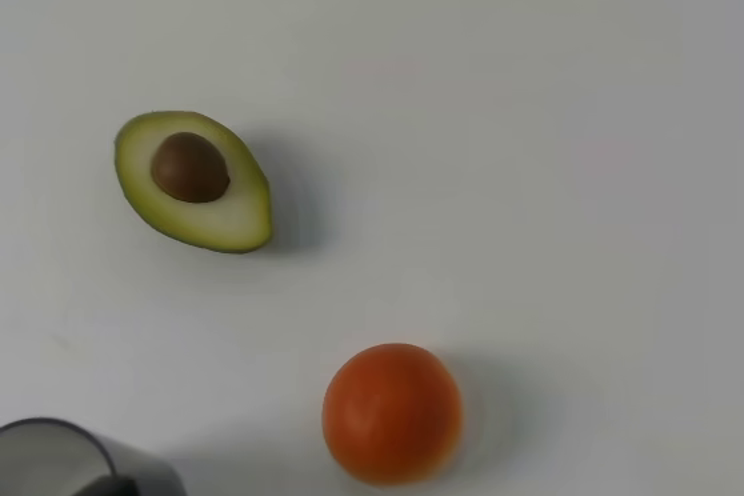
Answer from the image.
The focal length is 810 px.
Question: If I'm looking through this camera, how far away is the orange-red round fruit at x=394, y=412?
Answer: 36.0 centimetres

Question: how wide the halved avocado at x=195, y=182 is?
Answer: 7.3 centimetres

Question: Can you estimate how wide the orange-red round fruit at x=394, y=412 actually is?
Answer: 6.5 centimetres

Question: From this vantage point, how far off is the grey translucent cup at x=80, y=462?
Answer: 33.7 centimetres

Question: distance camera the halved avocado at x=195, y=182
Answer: 41.0 centimetres

